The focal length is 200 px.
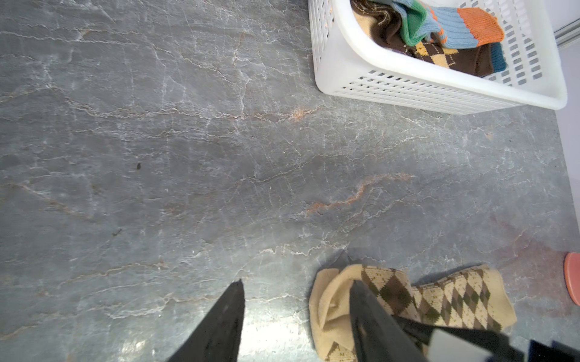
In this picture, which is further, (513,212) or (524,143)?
(524,143)

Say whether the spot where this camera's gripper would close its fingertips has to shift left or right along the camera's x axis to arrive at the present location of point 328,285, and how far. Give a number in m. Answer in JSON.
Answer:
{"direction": "right", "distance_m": 0.036}

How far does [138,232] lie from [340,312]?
187 mm

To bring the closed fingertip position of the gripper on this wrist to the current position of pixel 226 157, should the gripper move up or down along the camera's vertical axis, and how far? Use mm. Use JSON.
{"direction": "up", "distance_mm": 70}

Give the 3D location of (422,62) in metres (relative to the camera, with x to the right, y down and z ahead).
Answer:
(0.102, -0.085, 0.158)

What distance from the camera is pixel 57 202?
0.15m

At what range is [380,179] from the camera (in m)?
0.26

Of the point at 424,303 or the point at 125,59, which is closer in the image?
the point at 125,59

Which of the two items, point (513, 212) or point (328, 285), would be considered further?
point (513, 212)

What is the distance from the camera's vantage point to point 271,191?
207 mm

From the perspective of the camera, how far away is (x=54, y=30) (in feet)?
0.54

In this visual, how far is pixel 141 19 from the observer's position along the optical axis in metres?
0.19

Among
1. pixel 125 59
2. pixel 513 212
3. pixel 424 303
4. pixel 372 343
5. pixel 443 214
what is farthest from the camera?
pixel 513 212

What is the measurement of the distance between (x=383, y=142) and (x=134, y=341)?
1.029 feet

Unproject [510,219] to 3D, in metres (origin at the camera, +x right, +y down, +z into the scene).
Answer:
(0.384, 0.067, 0.356)

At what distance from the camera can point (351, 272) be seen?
0.20 metres

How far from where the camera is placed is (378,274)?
20.7 centimetres

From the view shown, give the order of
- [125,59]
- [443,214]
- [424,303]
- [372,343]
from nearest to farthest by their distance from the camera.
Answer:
[372,343], [125,59], [424,303], [443,214]

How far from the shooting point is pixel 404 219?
266 millimetres

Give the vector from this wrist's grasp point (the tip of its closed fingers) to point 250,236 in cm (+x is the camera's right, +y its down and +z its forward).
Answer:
(-4.0, 0.1, 9.8)

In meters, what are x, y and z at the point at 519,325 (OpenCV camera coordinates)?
(0.354, 0.216, 0.316)

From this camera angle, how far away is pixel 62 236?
0.15 metres

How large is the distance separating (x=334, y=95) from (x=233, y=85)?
0.12m

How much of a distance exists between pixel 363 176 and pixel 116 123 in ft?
0.83

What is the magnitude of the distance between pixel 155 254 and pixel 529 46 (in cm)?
52.9

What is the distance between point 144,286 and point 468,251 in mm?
403

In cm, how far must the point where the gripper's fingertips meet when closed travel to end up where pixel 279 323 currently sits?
12.2
